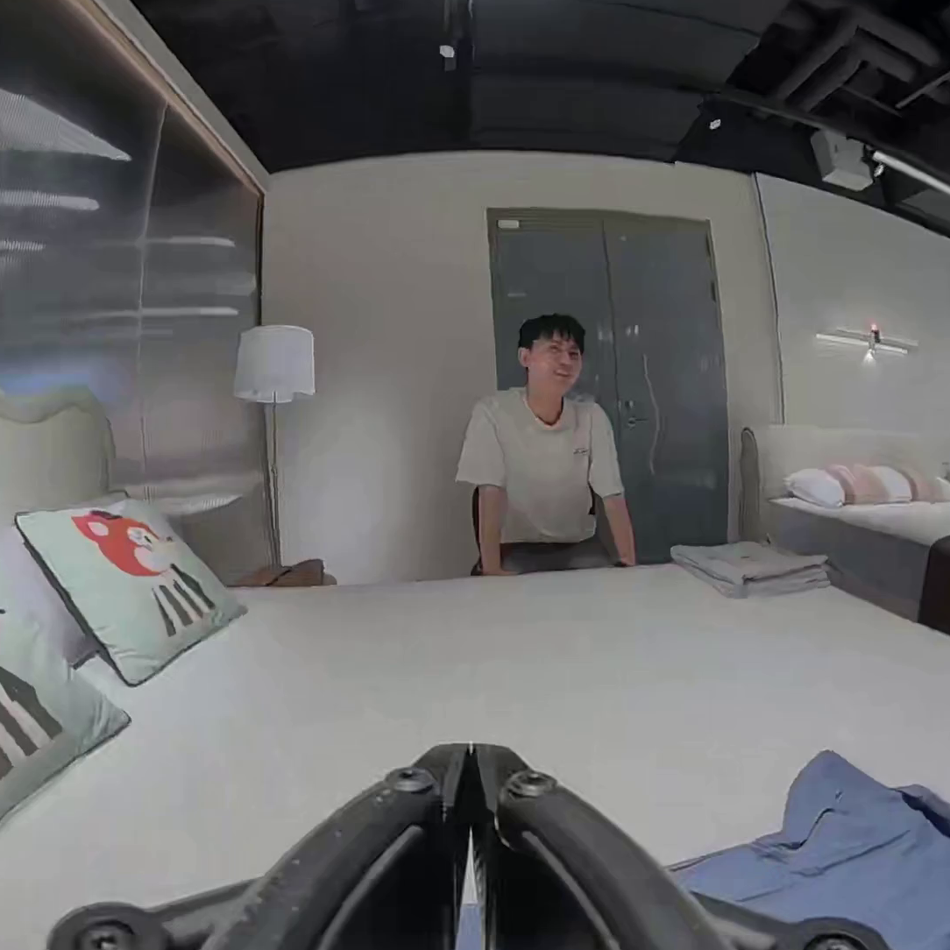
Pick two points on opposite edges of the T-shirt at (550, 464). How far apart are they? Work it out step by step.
Actual size ≈ 47.2 cm
Endpoints: (458, 466), (617, 464)
Size in the image = √((617 - 458)² + (466 - 464)²) = 159 px
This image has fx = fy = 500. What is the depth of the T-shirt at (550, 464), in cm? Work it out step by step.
Depth = focal length × actual size / size in the image = 500 × 47.2 / 159 = 148.4 cm
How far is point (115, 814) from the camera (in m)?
0.389
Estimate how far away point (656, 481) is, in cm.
286.3
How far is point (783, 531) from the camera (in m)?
2.491
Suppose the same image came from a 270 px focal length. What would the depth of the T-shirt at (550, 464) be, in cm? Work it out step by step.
Depth = focal length × actual size / size in the image = 270 × 47.2 / 159 = 80.2 cm
